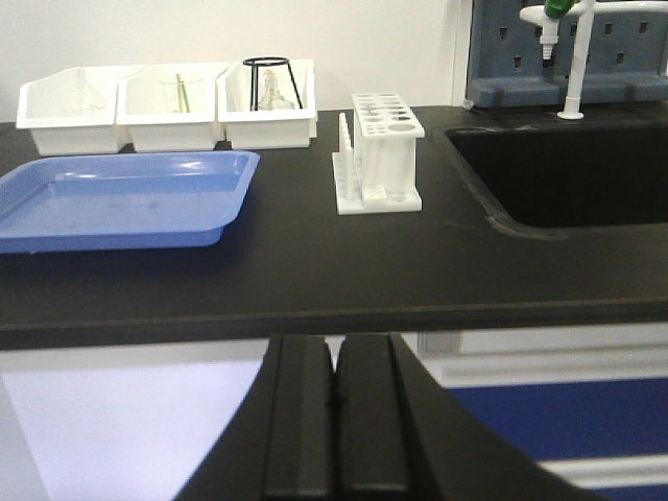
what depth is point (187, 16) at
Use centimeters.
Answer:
102.0 centimeters
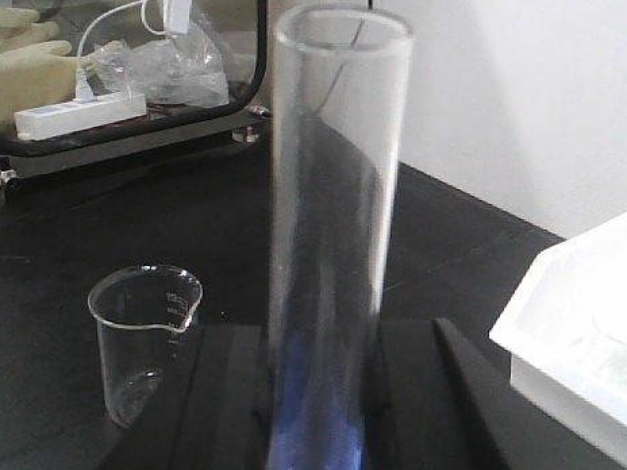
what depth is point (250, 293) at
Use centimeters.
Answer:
69.0 centimeters
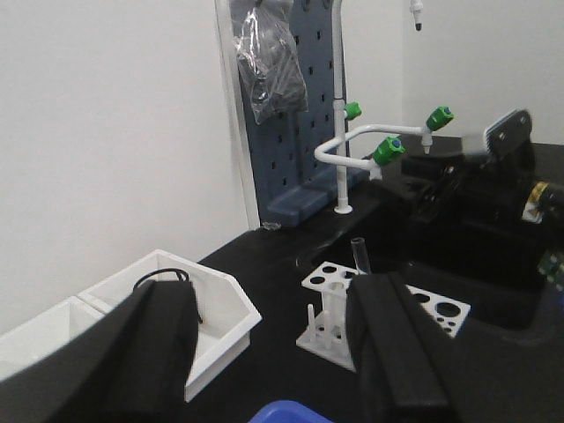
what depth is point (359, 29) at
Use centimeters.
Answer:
128.7 centimeters
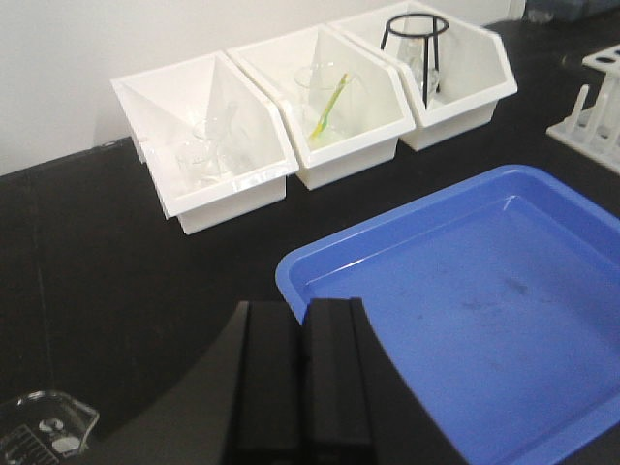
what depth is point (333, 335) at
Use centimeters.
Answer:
9.5 centimeters
